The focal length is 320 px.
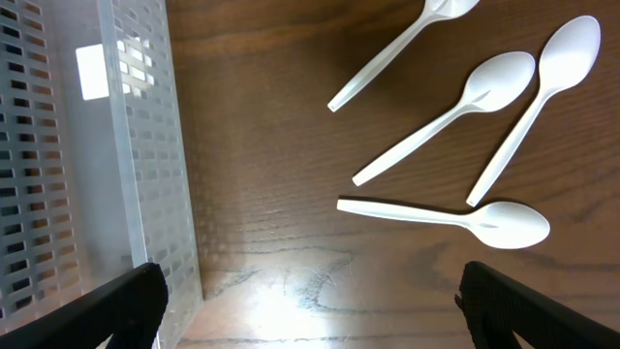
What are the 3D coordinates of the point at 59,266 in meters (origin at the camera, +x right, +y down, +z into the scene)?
(-0.203, 0.076, 0.255)

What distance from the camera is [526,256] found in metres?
0.249

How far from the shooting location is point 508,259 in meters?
0.251

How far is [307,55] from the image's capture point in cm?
25.5

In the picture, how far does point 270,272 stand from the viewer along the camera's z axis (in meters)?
0.268

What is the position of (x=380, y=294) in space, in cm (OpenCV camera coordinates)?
(6.1, 10.1, 26.1)

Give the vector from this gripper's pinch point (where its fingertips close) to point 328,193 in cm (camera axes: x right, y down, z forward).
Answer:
(1.8, -1.8, 16.5)

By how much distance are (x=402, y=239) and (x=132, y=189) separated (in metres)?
0.200

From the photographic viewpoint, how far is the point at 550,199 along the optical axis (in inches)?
9.65

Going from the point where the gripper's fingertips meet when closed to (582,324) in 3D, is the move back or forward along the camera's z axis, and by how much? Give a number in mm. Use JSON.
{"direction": "back", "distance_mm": 36}

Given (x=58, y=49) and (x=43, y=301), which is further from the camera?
(x=58, y=49)

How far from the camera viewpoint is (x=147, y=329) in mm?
86

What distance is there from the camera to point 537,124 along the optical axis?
0.243m

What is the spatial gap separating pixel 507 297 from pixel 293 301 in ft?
0.717

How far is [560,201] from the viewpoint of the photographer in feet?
0.803

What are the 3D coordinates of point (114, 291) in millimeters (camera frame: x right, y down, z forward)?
(-45, 28, 73)

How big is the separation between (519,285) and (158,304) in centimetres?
9.8

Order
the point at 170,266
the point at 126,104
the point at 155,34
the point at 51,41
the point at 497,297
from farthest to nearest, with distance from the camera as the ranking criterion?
1. the point at 51,41
2. the point at 155,34
3. the point at 170,266
4. the point at 126,104
5. the point at 497,297

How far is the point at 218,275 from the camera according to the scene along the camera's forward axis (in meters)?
0.272

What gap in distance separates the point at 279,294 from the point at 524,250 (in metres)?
0.203

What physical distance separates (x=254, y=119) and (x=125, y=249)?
0.163 meters

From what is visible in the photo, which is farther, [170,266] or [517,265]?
[517,265]

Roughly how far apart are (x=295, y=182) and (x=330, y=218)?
4.1cm

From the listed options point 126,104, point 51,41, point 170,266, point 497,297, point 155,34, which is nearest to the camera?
point 497,297

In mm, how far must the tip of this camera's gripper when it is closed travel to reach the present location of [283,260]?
177

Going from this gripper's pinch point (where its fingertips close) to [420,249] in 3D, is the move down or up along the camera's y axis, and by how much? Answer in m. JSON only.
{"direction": "down", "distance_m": 0.028}

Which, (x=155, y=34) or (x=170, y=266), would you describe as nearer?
(x=170, y=266)
